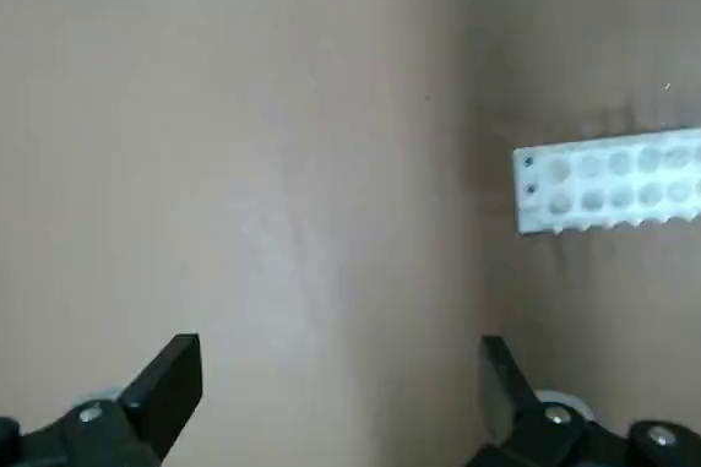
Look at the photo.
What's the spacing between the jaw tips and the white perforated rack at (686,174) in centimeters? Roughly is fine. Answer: 45 cm.
